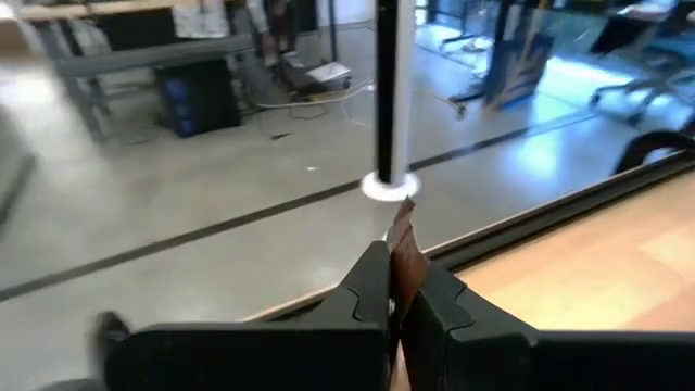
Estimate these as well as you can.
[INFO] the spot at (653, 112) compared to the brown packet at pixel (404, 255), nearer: brown packet at pixel (404, 255)
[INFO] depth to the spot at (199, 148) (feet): 7.8
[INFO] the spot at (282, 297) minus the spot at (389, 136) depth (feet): -1.1
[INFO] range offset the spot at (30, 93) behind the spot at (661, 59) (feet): 3.4
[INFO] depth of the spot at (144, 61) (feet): 7.5
